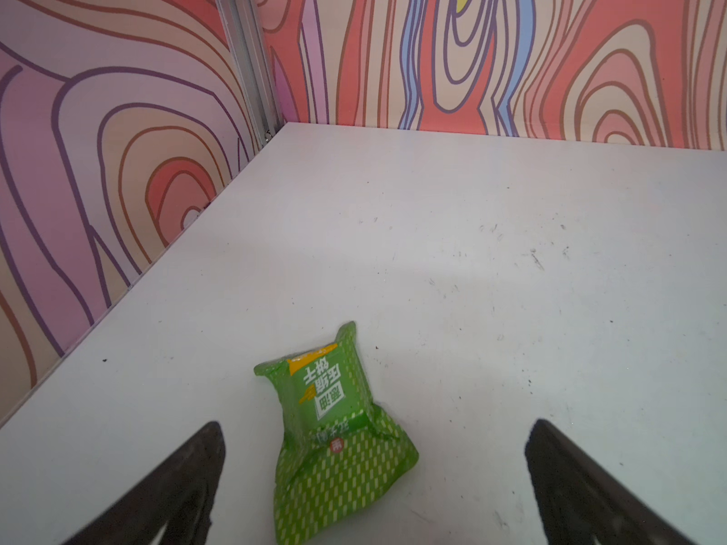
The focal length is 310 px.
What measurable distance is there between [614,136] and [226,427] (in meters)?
0.506

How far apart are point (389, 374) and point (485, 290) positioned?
0.094 m

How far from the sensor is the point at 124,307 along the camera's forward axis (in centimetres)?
23.2

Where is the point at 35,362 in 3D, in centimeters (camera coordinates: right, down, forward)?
(-25.8, 6.6, 25.0)

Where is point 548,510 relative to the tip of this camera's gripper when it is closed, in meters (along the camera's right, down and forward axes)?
(0.046, 0.009, -0.015)

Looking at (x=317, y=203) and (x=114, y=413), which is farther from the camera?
(x=317, y=203)

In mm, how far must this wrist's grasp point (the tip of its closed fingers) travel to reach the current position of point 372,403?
77

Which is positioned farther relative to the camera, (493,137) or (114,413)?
(493,137)

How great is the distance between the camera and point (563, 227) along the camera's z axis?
10.21 inches

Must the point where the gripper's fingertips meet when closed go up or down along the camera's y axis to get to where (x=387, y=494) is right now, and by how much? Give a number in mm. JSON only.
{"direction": "down", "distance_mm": 49}

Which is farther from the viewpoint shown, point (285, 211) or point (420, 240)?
point (285, 211)

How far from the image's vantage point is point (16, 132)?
0.718 ft

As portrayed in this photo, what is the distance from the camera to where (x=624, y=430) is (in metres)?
0.156

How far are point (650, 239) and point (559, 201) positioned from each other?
0.075 metres

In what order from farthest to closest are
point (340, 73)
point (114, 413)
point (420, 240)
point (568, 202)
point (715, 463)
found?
point (340, 73)
point (568, 202)
point (420, 240)
point (114, 413)
point (715, 463)

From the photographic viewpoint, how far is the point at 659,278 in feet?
0.715

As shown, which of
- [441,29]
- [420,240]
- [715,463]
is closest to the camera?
[715,463]

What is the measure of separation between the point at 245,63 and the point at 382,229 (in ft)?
1.049

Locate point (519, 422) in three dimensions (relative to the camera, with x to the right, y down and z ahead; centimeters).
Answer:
(8.4, 7.5, 16.3)

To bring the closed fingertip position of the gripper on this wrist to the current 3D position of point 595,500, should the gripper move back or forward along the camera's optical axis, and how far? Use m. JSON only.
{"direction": "back", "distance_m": 0.031}

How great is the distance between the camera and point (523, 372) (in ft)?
0.591

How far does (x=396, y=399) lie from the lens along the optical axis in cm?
17.5

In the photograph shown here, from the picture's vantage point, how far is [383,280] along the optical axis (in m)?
0.233

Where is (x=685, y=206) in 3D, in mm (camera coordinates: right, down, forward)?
(294, -56, 267)

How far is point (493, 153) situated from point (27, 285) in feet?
1.445

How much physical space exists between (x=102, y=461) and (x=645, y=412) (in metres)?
0.290

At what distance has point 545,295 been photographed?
0.215 metres
